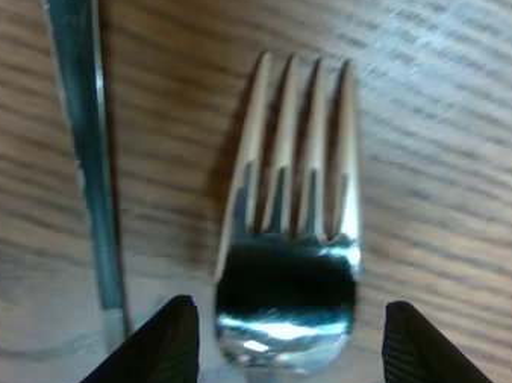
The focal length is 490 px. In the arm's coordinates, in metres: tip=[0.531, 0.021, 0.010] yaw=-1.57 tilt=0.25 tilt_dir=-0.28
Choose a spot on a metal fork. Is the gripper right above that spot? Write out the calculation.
Metal fork: at (287, 276)
Spot straight below the gripper: (288, 312)
Offset right in the image ~ 0.000 m
Offset up in the image ~ 0.007 m
Image right, in the arm's axes = (cos(yaw), sin(yaw)) = (cos(-1.57), sin(-1.57)) = (0.001, -1.000)
Image up, in the arm's axes = (-sin(yaw), cos(yaw)) = (1.000, 0.001)
Move = offset right * image right + offset up * image up = 0.000 * (0.001, -1.000) + 0.007 * (1.000, 0.001) = (0.007, 0.000) m
Goal = tip + move = (0.531, 0.021) + (0.007, 0.000) = (0.538, 0.021) m
Length of the move = sqrt(0.007**2 + 0.000**2) = 0.007 m
Lined up (within 0.02 m)? 0.007 < 0.02, so yes
